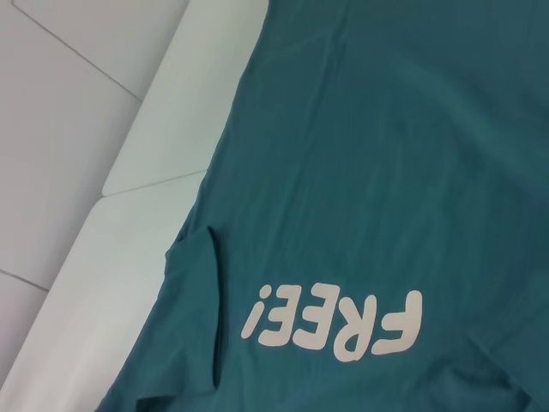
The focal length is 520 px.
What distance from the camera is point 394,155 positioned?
1.477 feet

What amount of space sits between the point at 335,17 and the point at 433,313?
16.25 inches

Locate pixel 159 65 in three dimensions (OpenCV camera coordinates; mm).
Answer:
(-245, -287, 1054)

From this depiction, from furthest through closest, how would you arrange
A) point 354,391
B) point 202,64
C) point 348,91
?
point 202,64, point 348,91, point 354,391

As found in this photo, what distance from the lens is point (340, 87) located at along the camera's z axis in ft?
1.822

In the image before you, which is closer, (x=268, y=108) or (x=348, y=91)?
(x=348, y=91)

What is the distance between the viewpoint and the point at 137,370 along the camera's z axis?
549 mm

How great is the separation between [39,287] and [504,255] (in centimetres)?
79.2

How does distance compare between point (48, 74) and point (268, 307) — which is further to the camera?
point (48, 74)

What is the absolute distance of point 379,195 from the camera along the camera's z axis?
0.438 meters

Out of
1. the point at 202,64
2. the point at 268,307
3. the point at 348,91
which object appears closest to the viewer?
the point at 268,307

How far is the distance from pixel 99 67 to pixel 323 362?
77.5 cm

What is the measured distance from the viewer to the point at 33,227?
88.4 centimetres

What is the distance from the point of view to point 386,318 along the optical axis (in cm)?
37.5

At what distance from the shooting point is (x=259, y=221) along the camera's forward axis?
1.768ft

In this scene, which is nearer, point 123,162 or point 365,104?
point 365,104

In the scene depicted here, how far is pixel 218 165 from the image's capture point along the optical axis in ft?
2.131

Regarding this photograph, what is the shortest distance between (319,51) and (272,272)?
0.285 meters

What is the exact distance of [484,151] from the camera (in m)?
0.386

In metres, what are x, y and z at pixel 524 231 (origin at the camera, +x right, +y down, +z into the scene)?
(0.155, 0.015, 0.334)

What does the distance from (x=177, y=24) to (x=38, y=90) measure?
0.331 meters

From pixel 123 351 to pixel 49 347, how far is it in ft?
0.713

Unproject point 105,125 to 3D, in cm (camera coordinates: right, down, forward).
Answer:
(-32.5, -15.2, 97.3)
